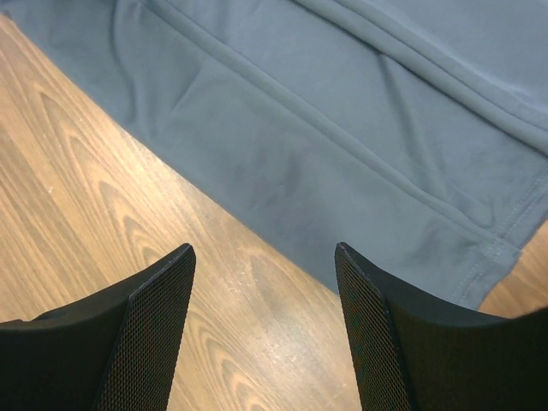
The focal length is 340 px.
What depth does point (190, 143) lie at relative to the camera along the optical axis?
26.0cm

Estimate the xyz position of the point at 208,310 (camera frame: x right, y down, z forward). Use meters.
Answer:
(-0.053, 0.081, 0.263)

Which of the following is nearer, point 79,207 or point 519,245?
point 519,245

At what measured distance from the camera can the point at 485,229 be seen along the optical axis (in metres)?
0.236

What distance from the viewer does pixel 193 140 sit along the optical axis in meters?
0.260

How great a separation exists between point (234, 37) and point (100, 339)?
0.242 metres

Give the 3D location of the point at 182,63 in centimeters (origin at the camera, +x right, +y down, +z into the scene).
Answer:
(-7.2, -11.1, 25.9)

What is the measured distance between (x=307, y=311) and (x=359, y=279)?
15.6cm

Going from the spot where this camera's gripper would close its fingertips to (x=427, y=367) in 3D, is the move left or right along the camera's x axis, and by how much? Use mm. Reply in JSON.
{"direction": "right", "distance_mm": 33}

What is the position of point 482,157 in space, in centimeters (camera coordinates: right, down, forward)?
(14.6, -3.6, 23.6)

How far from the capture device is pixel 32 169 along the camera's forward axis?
0.912 ft

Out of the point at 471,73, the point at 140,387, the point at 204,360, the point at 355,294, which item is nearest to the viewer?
the point at 140,387

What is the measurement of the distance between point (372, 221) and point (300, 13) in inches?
6.47

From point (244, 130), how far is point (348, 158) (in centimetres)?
8.1

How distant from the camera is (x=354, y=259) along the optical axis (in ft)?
0.405

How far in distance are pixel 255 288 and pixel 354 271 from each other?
0.503ft

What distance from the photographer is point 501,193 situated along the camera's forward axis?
0.235 metres

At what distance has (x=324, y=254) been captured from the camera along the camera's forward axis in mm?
251

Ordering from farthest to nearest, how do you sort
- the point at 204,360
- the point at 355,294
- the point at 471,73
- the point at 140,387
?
the point at 204,360, the point at 471,73, the point at 355,294, the point at 140,387

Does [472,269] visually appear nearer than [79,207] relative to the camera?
Yes

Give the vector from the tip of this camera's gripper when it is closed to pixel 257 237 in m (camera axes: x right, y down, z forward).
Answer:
(-0.008, 0.004, 0.108)

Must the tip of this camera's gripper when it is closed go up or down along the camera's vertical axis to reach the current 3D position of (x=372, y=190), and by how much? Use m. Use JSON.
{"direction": "up", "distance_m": 0.032}

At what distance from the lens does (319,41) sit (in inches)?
9.79

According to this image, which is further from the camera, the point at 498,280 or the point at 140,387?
the point at 498,280

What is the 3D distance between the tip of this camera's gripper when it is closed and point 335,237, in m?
0.112

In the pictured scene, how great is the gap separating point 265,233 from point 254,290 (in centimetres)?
4.5

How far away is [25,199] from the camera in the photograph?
0.916 feet
